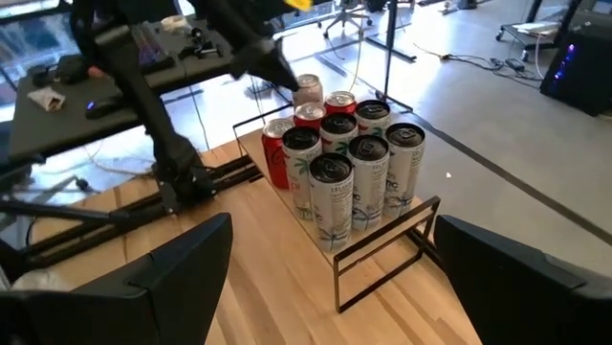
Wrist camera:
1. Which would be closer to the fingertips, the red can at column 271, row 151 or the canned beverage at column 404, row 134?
the canned beverage
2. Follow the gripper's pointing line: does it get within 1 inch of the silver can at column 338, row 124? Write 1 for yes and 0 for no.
0
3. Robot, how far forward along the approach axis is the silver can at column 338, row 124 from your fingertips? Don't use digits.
fourteen inches
